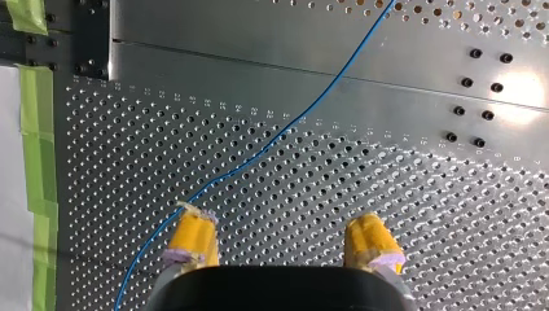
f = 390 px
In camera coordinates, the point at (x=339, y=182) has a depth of 476 millimetres.
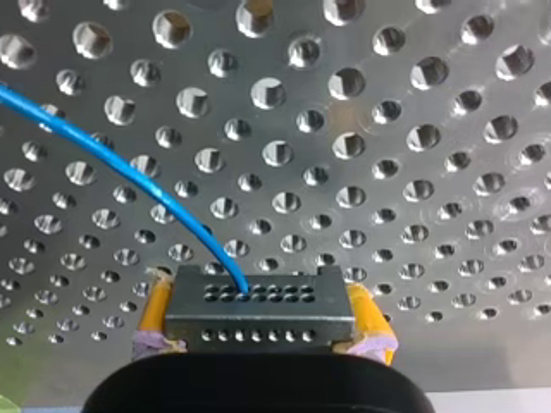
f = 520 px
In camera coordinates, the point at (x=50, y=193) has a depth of 161 millimetres.
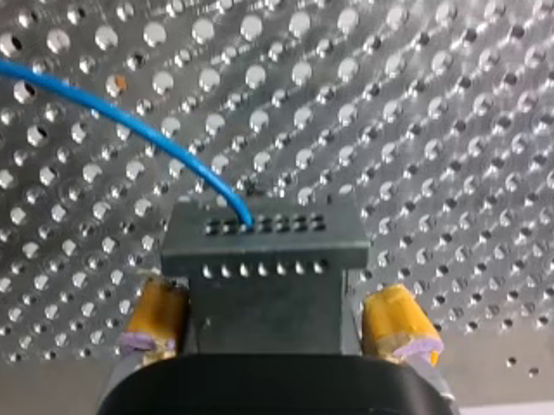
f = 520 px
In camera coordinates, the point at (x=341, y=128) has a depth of 239 millimetres.
